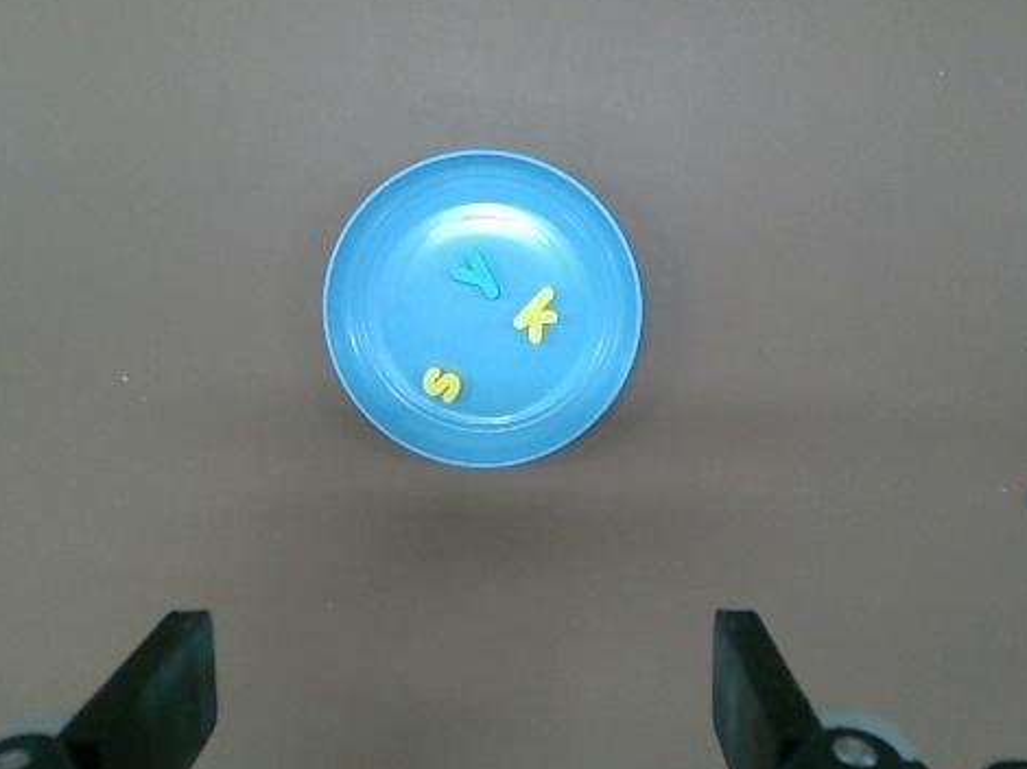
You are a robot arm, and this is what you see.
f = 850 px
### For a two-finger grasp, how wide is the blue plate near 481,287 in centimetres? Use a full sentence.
Side to side, the width of the blue plate near 481,287 is about 19.6 centimeters.

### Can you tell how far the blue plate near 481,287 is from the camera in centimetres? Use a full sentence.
The blue plate near 481,287 has a depth from the camera of 53.9 centimeters.

